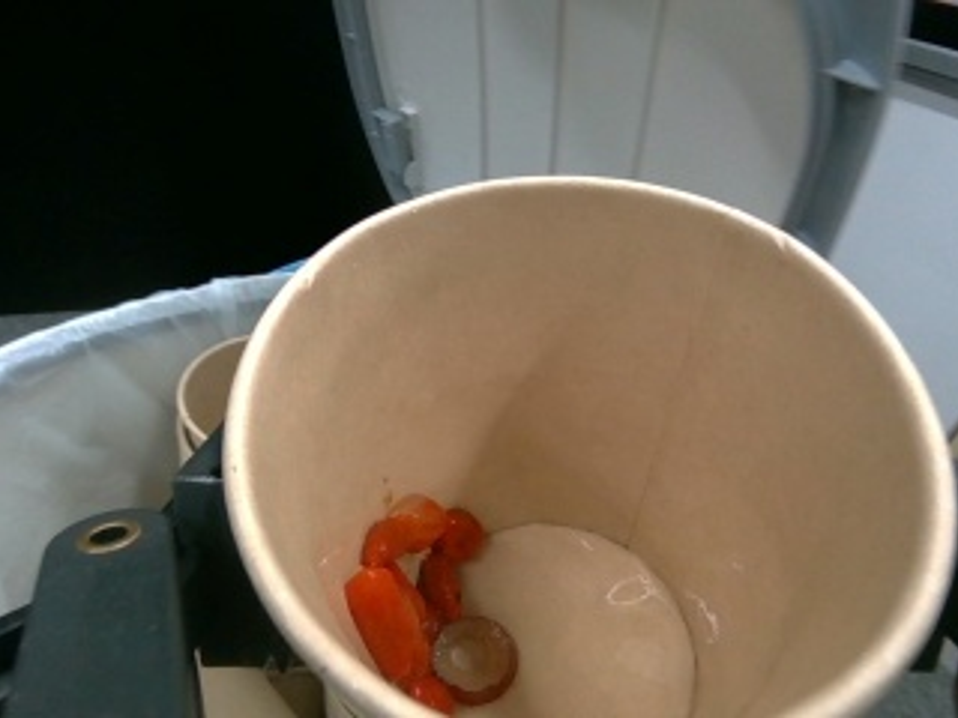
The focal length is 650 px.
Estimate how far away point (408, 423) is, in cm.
12.0
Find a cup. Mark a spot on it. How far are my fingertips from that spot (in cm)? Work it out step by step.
Where the fingertips would meet: pixel (534, 396), depth ≈ 11.2 cm
Cup: pixel (585, 450), depth ≈ 14.4 cm
Ahead = object depth − fingertip depth = 14.4 − 11.2 = 3.2 cm
Right of the fingertips ≈ 1.4 cm
Down from the fingertips ≈ 1.4 cm
Distance = √(ahead² + right² + down²) = √(3.2² + 1.4² + 1.4²) = 3.8 cm
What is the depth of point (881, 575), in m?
0.07
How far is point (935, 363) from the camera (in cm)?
129.3
